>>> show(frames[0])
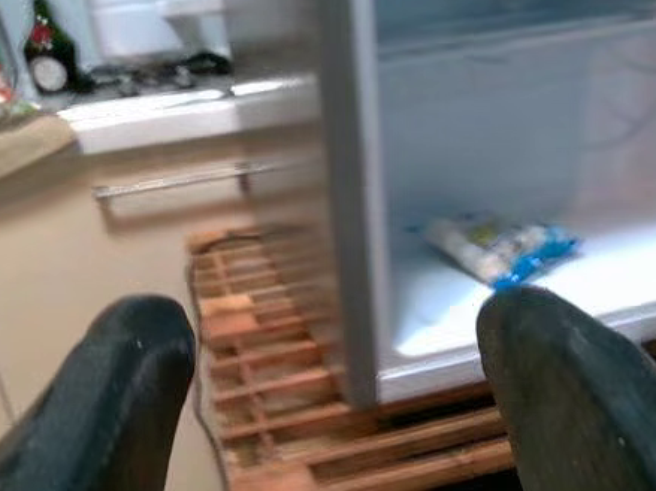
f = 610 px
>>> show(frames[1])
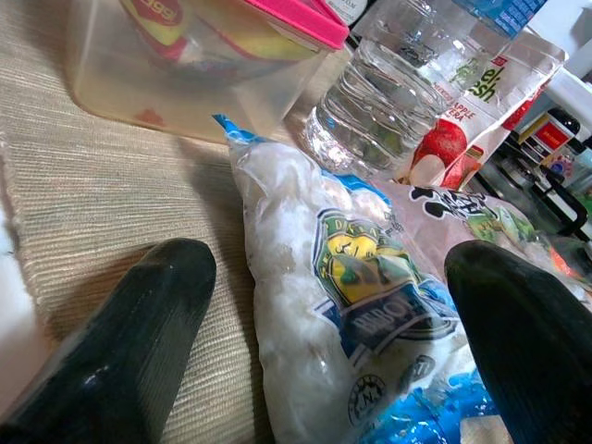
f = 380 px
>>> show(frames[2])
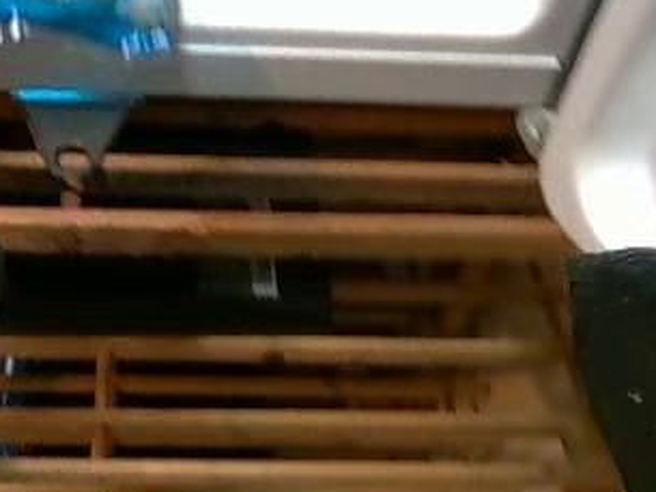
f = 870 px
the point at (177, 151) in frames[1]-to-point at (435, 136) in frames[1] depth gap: 0.099 metres
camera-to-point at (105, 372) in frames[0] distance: 0.070 metres
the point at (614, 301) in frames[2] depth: 0.095 metres
